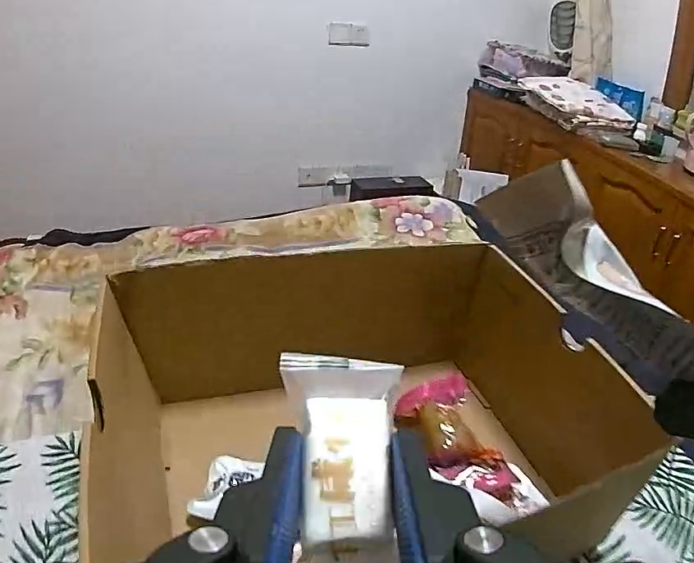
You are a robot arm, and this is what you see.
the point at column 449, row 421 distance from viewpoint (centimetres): 36
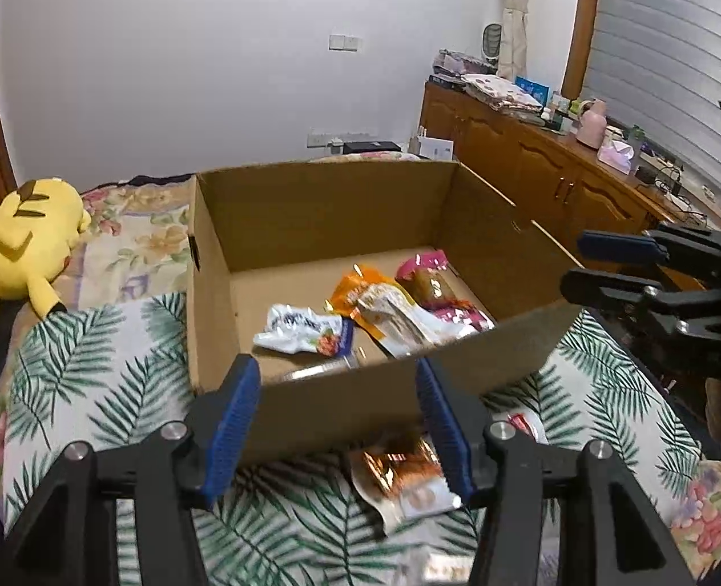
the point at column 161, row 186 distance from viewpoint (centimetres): 100
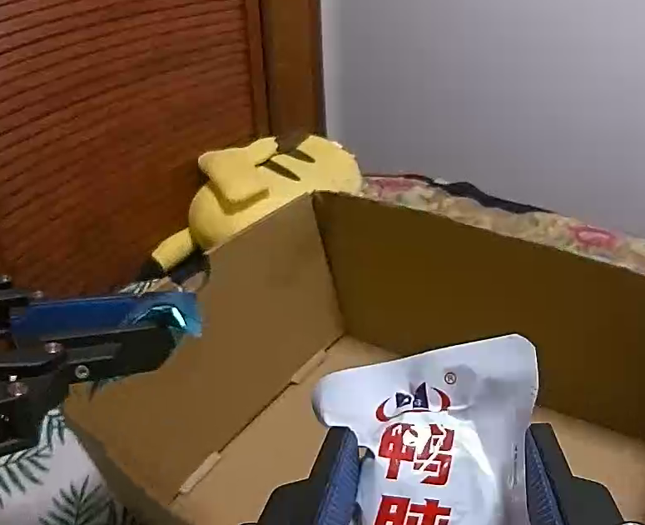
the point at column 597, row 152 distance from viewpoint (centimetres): 164
